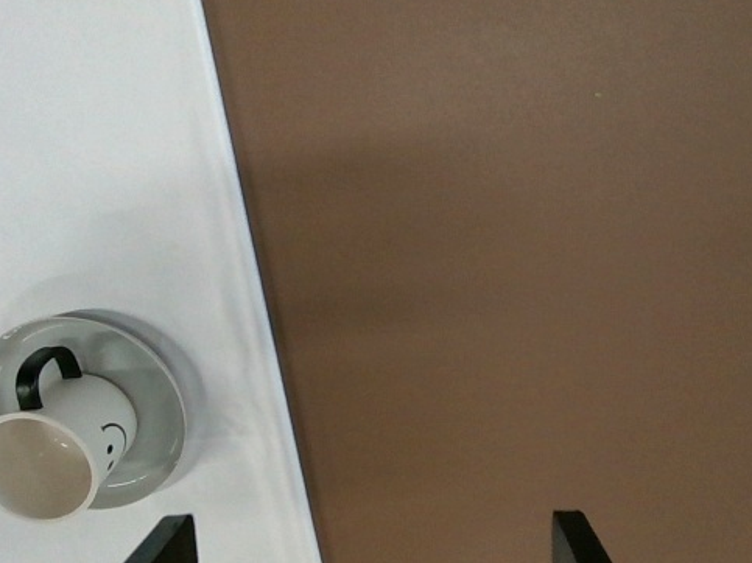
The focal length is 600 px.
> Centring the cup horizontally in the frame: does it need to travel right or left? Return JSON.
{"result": "right"}
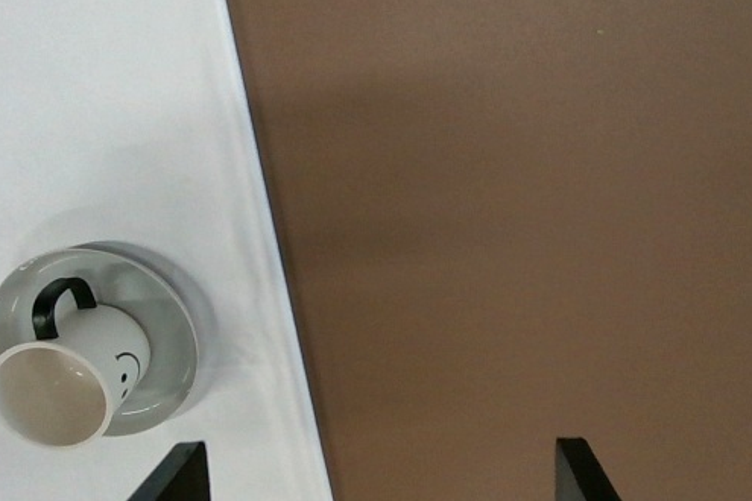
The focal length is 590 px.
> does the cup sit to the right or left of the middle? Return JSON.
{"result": "left"}
